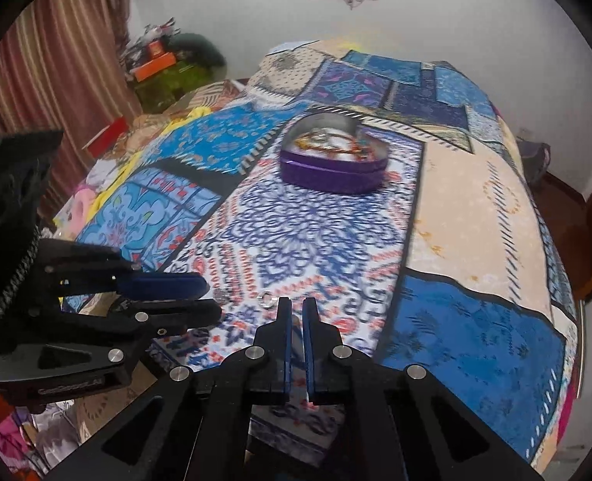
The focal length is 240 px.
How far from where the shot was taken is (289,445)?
0.240ft

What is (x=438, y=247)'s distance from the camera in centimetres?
16.4

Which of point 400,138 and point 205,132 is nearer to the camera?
point 400,138

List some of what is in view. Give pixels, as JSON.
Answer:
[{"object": "curtain", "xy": [60, 67]}, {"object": "ring", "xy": [267, 298]}]

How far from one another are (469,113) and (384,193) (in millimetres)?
499

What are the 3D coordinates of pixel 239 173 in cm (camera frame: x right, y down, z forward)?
(-6.0, -7.2, 24.6)

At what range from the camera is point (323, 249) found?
0.162m

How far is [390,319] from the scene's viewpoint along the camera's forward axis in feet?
0.405

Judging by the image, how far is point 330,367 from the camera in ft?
0.240

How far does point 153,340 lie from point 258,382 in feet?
0.324

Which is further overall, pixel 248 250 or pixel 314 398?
pixel 248 250

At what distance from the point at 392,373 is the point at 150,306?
0.123m

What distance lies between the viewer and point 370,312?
0.129m

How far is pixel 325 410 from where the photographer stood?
0.087 m

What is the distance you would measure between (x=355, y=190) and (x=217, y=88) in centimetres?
110.4

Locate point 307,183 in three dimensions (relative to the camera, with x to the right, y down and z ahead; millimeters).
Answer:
(10, -49, 204)

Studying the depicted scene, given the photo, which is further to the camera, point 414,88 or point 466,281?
point 414,88

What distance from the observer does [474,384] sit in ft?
0.274
